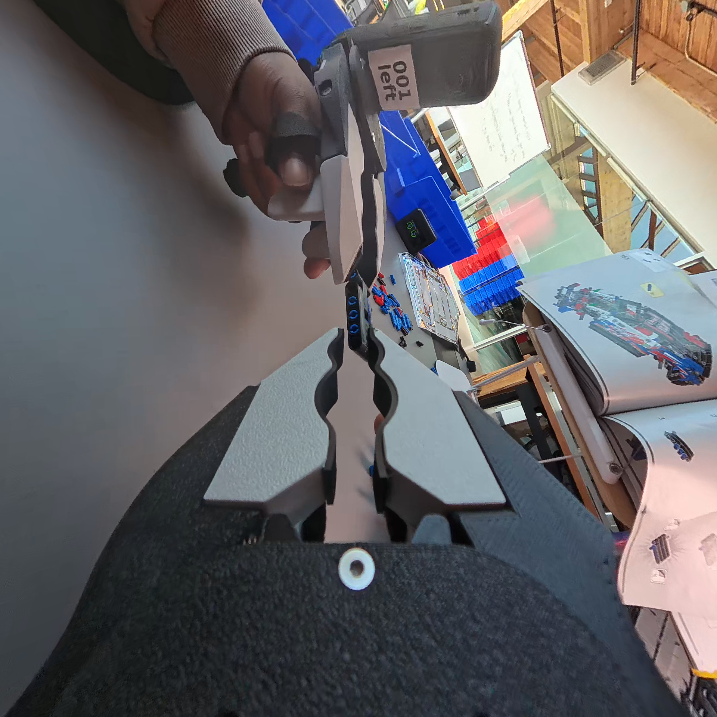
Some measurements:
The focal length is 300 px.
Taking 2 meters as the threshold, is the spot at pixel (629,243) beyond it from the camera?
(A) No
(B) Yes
(B) Yes
